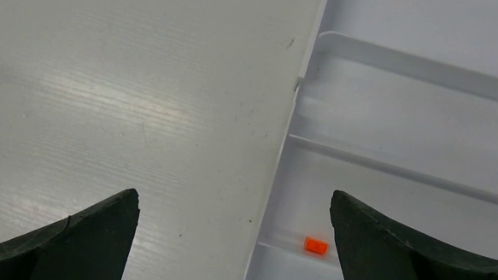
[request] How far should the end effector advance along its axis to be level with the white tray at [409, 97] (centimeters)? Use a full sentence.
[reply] The axial distance from the jaws to the white tray at [409, 97] is 12.9 cm.
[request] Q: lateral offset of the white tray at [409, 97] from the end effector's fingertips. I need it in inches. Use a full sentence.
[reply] Centering the tool tip on the white tray at [409, 97] calls for a sideways translation of 5.4 in right.
